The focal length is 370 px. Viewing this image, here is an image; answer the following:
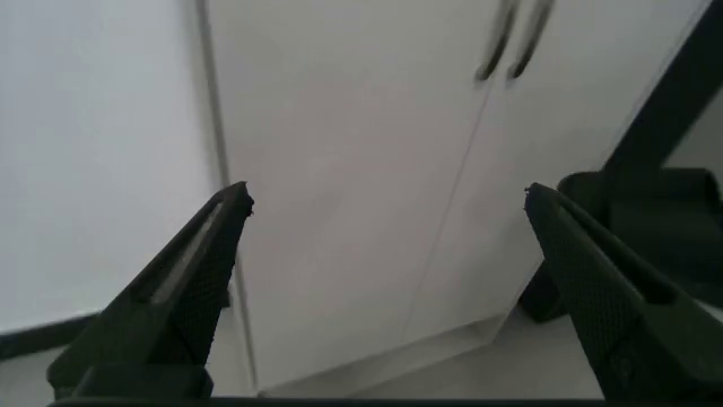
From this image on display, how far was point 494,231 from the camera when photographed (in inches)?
16.82

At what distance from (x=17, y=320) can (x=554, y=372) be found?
857 mm

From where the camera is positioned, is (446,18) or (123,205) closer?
(446,18)

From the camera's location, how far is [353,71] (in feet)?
0.79

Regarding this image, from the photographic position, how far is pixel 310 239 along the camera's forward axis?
0.31 meters

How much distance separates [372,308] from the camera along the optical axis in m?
0.43

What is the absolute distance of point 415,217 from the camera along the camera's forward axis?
1.168ft

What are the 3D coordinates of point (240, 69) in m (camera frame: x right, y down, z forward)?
(-0.067, -0.078, 0.208)

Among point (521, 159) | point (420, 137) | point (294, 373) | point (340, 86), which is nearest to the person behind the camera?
point (340, 86)

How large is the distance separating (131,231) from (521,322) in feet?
2.38

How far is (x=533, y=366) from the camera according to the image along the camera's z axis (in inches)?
27.45

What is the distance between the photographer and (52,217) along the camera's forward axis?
0.43 m

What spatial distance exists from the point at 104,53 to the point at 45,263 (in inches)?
10.81

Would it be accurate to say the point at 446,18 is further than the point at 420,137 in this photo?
No

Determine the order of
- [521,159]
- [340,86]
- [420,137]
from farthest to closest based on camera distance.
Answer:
[521,159]
[420,137]
[340,86]

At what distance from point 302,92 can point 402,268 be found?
0.763ft

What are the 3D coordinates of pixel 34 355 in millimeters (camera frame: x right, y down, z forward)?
(-461, 209, 523)

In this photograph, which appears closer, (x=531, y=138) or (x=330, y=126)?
(x=330, y=126)

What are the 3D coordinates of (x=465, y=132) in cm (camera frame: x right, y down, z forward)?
(9.0, -6.4, 31.3)

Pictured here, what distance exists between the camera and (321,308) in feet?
1.26

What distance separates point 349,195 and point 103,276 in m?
0.40

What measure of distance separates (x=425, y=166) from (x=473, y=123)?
0.175 ft

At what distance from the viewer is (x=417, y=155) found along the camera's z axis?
306 millimetres
